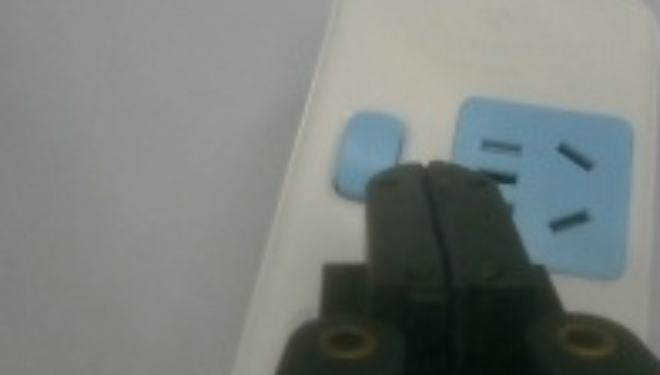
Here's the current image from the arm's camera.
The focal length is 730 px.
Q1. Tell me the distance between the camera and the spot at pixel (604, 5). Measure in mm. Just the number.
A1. 152

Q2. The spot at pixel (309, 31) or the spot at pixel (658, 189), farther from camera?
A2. spot at pixel (309, 31)

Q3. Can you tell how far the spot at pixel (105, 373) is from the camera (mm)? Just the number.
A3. 160

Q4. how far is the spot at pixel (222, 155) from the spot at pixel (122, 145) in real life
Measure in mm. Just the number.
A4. 26

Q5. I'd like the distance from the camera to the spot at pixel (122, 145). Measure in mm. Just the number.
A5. 183

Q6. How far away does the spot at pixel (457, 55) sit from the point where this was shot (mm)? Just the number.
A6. 150

